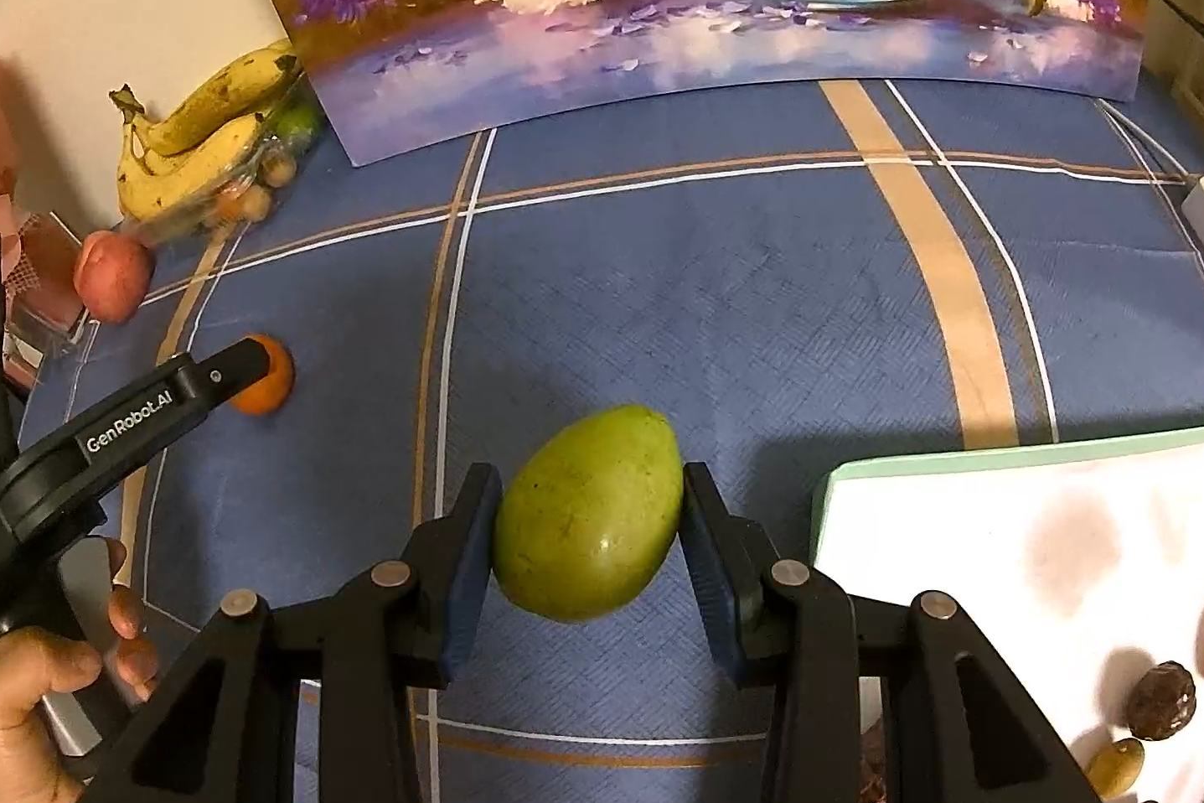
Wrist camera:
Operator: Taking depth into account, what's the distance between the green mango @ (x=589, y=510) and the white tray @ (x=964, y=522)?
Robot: 0.133 m.
